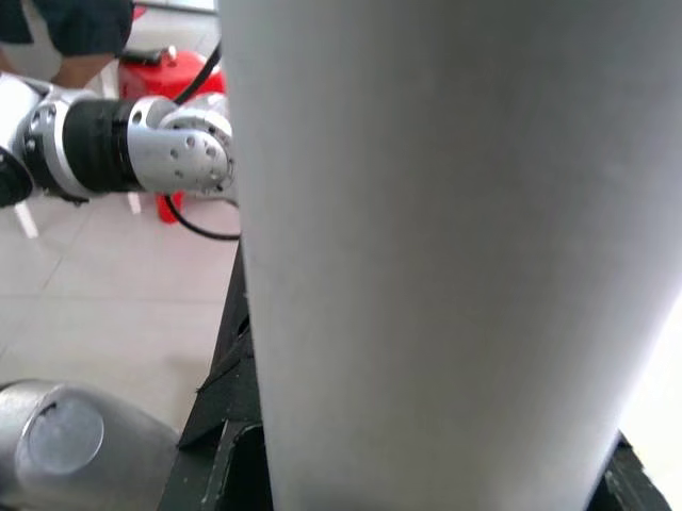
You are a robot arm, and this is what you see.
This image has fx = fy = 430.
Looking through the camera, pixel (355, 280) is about 5 centimeters away.
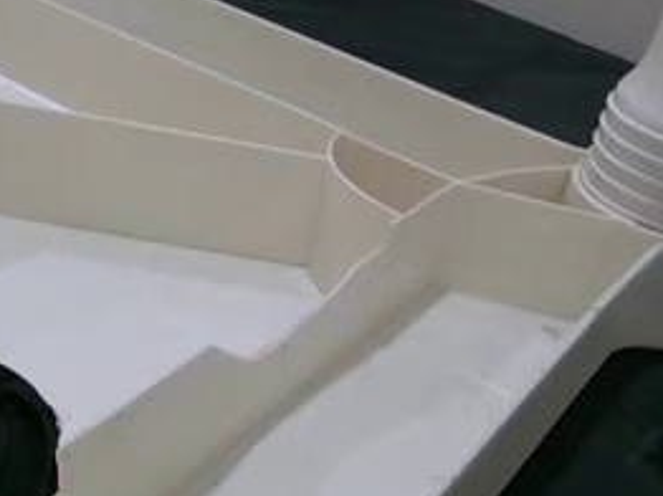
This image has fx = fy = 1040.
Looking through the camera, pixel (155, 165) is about 30 centimeters away.
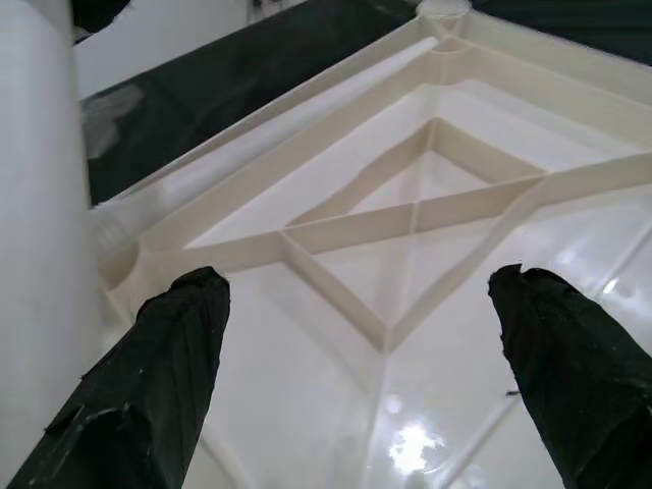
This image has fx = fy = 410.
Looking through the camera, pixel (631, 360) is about 6 centimeters away.
